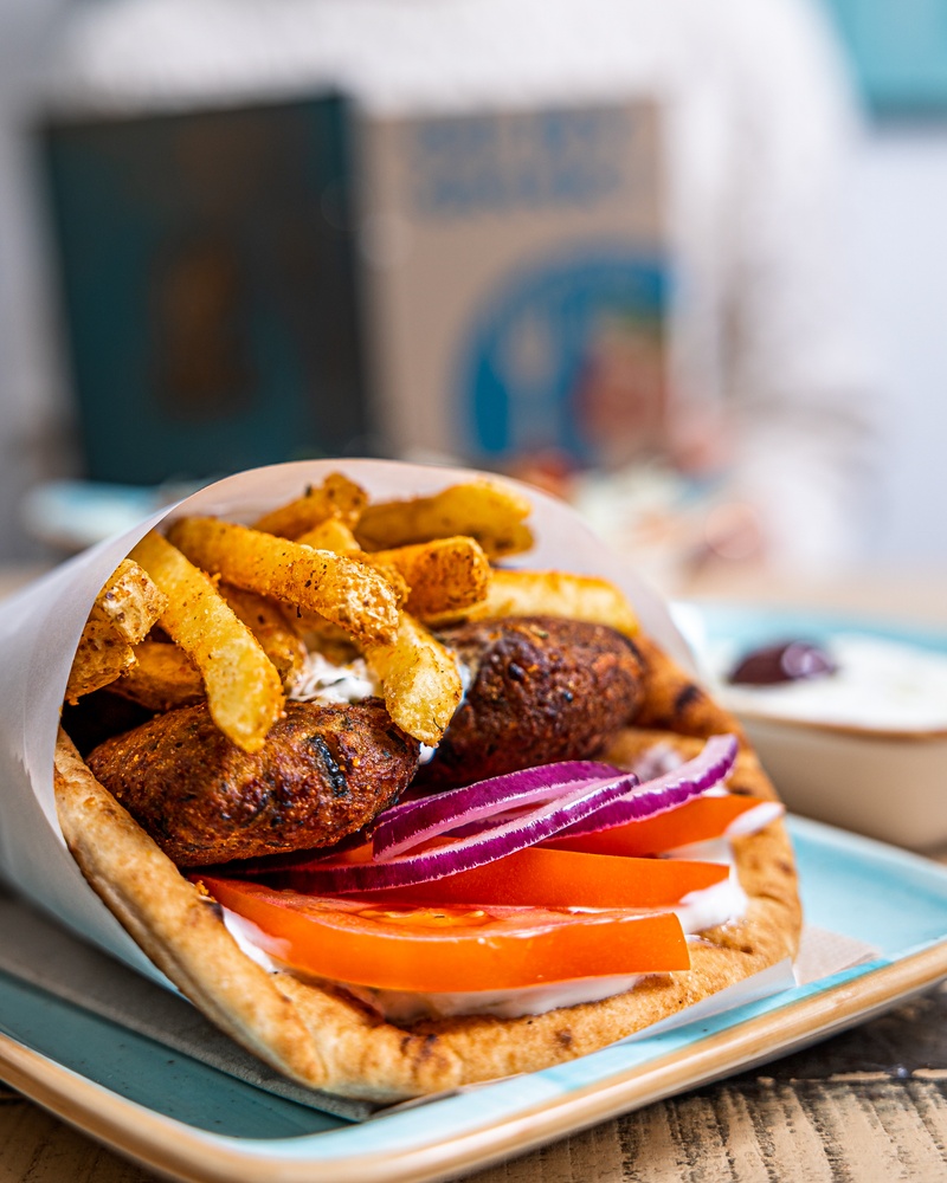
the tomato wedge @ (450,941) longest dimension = 72 mm.
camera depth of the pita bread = 274 mm.
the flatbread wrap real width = 117 mm.
